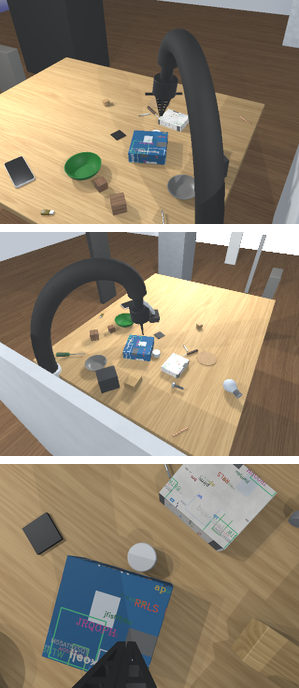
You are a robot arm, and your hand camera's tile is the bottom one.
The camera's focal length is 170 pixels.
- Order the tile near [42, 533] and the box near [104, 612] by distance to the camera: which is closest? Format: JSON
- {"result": "box"}
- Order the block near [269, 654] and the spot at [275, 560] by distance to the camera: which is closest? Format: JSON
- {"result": "block near [269, 654]"}
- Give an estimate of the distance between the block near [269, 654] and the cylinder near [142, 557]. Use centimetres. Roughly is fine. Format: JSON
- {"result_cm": 19}
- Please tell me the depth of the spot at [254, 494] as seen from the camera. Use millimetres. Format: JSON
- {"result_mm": 198}
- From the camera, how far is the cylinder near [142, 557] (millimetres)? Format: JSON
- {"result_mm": 220}
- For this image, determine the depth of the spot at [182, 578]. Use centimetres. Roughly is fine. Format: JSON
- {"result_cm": 24}
